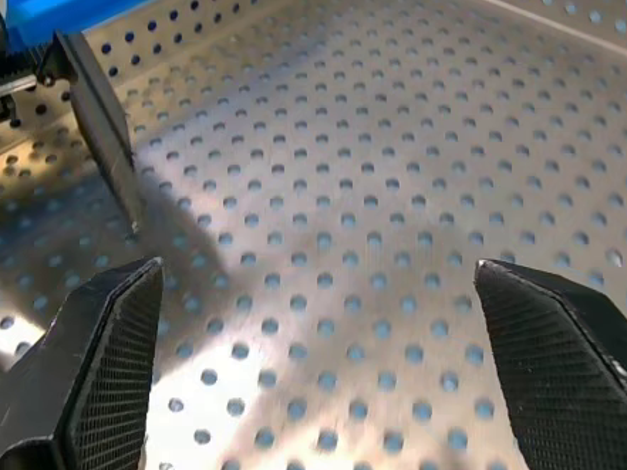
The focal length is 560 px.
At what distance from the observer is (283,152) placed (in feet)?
0.903

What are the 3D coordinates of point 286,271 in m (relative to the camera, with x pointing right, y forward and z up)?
(-0.011, 0.231, -0.016)

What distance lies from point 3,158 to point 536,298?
0.263 m

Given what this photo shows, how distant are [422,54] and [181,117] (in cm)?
14.6

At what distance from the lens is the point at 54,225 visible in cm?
24.3

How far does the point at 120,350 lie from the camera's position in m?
0.075

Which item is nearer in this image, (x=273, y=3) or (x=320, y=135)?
(x=320, y=135)

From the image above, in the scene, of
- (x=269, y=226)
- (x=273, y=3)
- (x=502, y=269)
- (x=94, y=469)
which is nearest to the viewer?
(x=94, y=469)

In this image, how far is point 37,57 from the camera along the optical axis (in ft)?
0.760

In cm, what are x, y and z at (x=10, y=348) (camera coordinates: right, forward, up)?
(-11.6, 20.3, -4.4)

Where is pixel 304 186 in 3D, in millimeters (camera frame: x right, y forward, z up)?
(-4, 264, 22)

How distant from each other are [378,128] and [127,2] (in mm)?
149

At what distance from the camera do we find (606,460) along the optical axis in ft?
0.228

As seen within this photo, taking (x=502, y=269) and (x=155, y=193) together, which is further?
(x=155, y=193)

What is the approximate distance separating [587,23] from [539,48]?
0.115 ft

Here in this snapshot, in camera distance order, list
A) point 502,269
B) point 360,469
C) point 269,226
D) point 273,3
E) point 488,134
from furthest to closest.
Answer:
1. point 273,3
2. point 488,134
3. point 269,226
4. point 360,469
5. point 502,269

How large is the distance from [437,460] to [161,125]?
0.662 feet

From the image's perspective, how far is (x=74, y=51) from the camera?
0.714ft

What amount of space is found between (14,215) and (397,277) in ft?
0.571

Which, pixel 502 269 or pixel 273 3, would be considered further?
pixel 273 3

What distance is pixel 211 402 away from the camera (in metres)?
0.195

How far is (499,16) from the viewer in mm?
357

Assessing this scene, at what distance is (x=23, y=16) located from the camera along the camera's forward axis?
24.1cm
